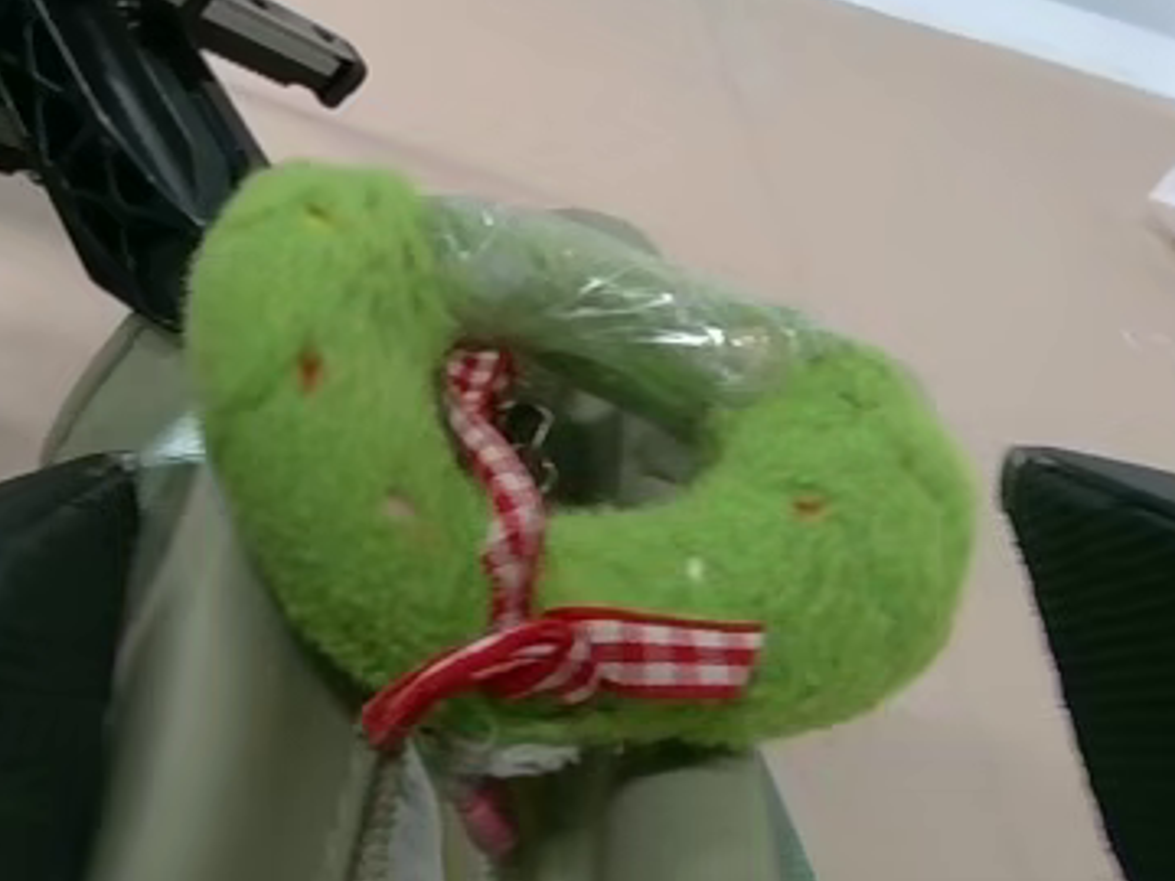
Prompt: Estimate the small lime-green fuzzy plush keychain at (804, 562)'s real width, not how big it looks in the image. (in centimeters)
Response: 4.0 centimeters

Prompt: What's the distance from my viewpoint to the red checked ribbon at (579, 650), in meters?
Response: 0.095 meters

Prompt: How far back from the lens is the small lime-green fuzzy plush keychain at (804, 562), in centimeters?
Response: 10.0 centimeters

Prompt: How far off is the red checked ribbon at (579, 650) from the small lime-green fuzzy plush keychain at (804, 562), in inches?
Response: 0.8 inches

